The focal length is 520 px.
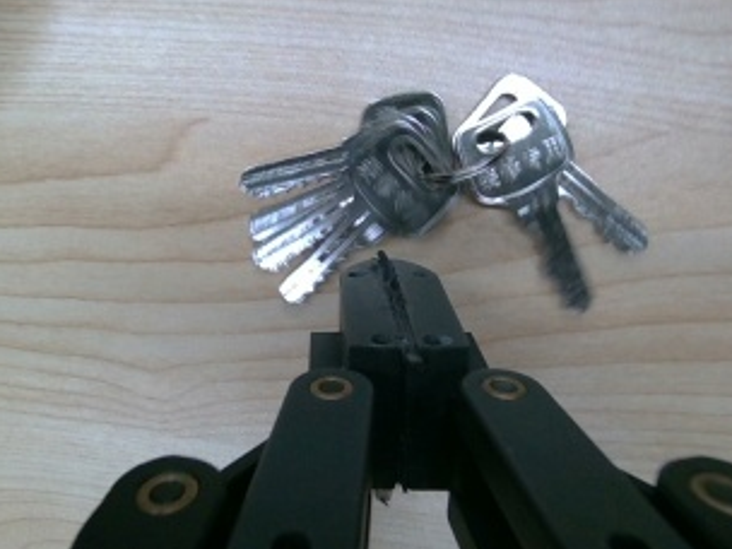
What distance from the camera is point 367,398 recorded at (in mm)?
72

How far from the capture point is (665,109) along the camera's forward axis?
0.122 meters

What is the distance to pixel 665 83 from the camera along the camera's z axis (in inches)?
4.76

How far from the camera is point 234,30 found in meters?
0.124

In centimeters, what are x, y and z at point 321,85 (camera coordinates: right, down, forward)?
(-1.1, -4.5, 12.5)

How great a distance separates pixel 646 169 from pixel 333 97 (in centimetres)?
7.5

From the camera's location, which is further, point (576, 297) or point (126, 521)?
point (576, 297)

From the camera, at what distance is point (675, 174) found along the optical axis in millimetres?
124

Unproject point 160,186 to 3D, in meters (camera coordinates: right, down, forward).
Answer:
(-0.053, -0.022, 0.131)

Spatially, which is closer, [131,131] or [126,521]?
[126,521]

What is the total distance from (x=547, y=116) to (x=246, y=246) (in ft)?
0.259

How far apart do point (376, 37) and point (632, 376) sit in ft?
0.340

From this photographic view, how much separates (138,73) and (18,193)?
0.152 feet

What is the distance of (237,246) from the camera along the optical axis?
133 mm

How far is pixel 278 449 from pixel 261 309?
7.6cm

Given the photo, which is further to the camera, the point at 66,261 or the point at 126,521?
the point at 66,261

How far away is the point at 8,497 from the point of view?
15.0 centimetres

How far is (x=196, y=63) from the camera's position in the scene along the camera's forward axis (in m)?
0.126

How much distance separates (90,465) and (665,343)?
0.159m

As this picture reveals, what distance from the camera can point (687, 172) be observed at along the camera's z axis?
0.124 metres

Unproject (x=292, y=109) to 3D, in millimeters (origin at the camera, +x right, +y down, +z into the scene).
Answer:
(-18, -40, 126)
